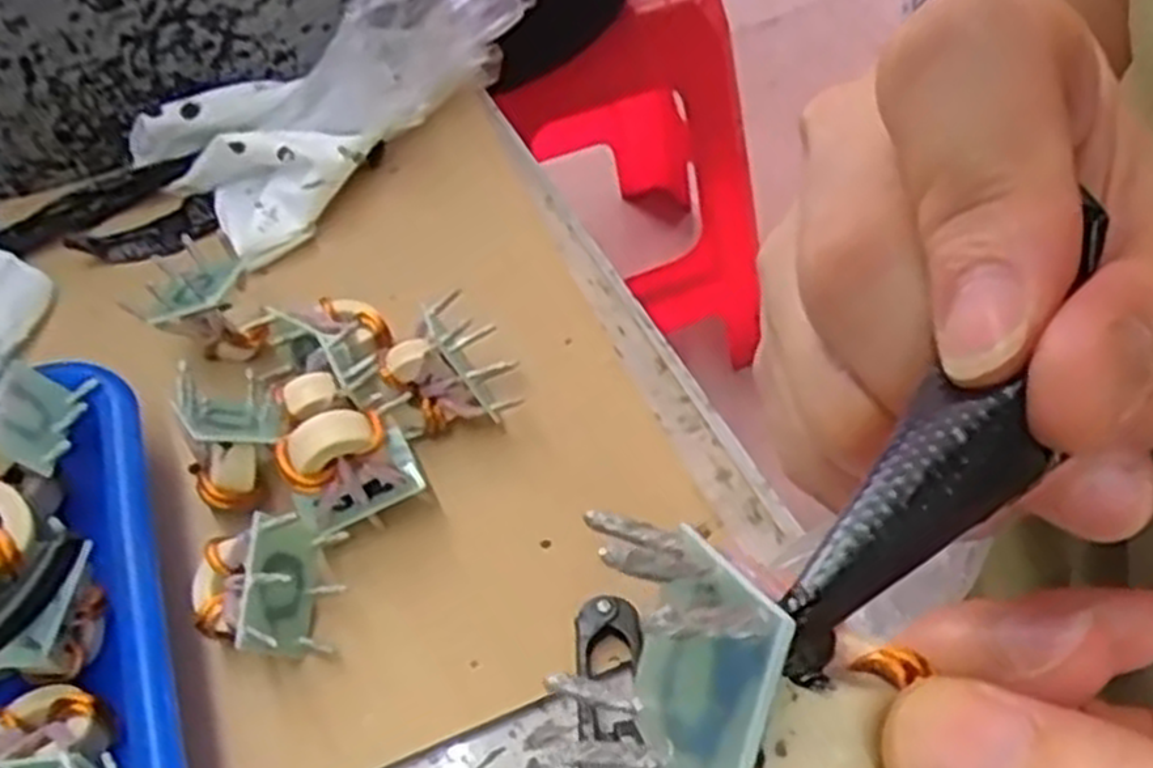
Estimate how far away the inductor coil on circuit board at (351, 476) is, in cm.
31.5
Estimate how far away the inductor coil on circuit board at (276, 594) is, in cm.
29.7
